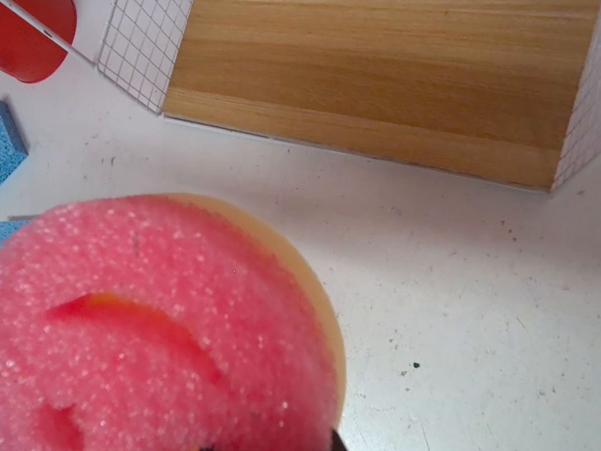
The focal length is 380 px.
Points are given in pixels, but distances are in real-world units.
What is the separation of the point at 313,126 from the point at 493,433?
0.216 m

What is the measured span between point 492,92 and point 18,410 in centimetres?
27.7

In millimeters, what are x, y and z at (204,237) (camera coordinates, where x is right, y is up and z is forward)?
(-20, -2, 76)

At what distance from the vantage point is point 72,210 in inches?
3.10

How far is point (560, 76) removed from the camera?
24.1 centimetres

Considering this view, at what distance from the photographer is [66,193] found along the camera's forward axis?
1.164 feet

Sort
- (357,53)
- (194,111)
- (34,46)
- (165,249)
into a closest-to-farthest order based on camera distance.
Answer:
(165,249) < (357,53) < (194,111) < (34,46)

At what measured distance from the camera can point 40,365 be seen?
0.085 meters

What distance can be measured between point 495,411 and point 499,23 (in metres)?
0.224

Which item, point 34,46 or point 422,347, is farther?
point 34,46

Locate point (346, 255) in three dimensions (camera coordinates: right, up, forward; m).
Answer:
(0.031, -0.020, 0.272)

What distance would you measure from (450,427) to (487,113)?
18.3 cm

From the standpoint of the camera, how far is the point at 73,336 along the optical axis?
0.082m

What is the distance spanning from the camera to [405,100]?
0.263 m

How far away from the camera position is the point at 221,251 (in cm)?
7.5

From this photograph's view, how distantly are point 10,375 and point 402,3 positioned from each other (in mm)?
295

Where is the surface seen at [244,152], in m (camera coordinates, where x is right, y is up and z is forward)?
(-0.047, 0.055, 0.306)

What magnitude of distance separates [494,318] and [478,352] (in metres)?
0.022

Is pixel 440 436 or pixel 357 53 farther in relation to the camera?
pixel 357 53

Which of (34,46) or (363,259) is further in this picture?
(34,46)

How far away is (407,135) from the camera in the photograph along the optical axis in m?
0.260

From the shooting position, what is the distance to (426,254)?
0.258 metres

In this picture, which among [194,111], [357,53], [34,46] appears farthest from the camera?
[34,46]
